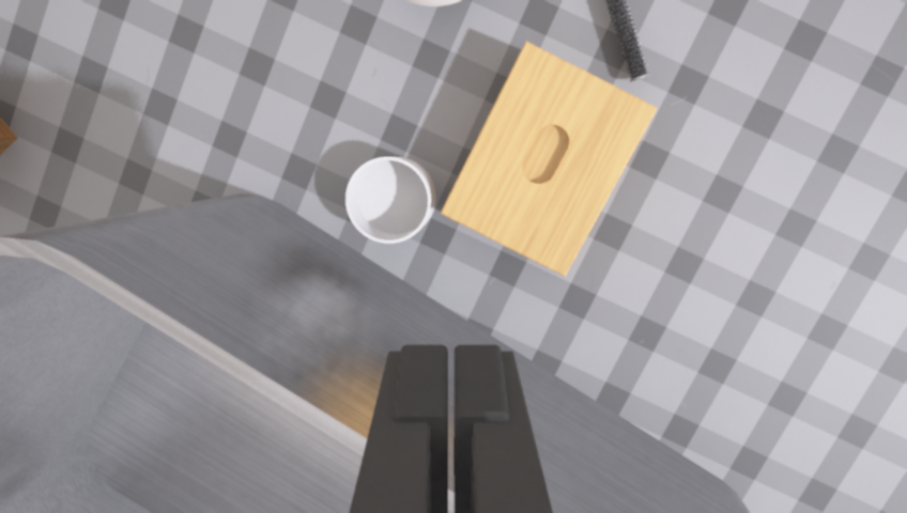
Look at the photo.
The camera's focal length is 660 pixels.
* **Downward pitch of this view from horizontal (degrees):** 79
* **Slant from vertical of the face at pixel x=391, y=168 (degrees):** 90
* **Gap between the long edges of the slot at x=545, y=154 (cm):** 1.2
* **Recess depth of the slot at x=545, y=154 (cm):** 0.4
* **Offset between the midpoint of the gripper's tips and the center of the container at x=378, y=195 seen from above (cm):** 4.3
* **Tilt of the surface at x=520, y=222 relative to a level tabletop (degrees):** 0
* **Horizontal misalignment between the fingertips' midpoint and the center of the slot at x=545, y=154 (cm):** 4.7
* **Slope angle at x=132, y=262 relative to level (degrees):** 90
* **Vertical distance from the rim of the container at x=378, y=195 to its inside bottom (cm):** 1.6
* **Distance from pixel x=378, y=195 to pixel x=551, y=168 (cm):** 7.0
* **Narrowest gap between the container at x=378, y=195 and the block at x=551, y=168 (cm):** 0.4
